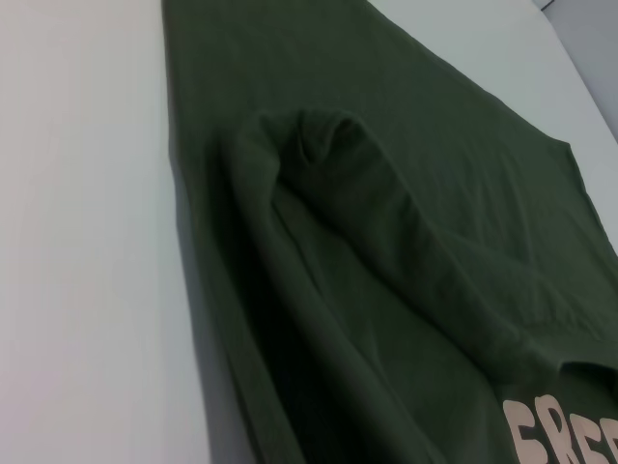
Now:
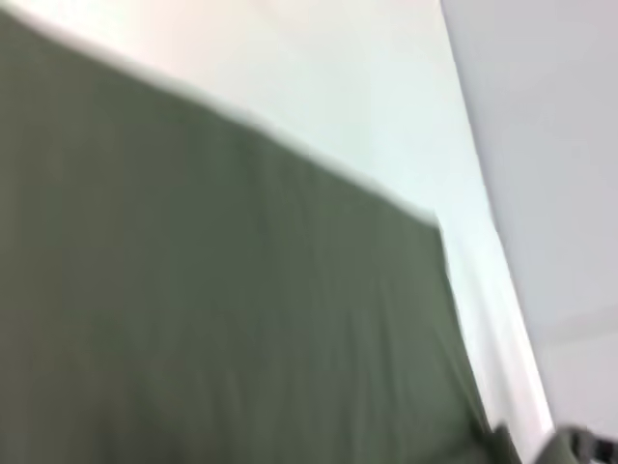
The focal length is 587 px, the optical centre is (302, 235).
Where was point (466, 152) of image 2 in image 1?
out of view
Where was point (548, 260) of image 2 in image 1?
out of view
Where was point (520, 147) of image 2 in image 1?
out of view
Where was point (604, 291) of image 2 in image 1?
out of view
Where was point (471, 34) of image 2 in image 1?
out of view
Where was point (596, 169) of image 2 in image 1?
out of view
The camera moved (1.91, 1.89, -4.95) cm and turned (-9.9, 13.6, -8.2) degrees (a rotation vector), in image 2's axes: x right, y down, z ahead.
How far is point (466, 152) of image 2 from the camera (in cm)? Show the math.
Same point in image 1: out of view, so can't triangulate
Depth ≈ 92.3 cm
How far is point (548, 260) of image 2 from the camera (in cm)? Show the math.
Same point in image 1: out of view, so can't triangulate
Depth ≈ 88.9 cm
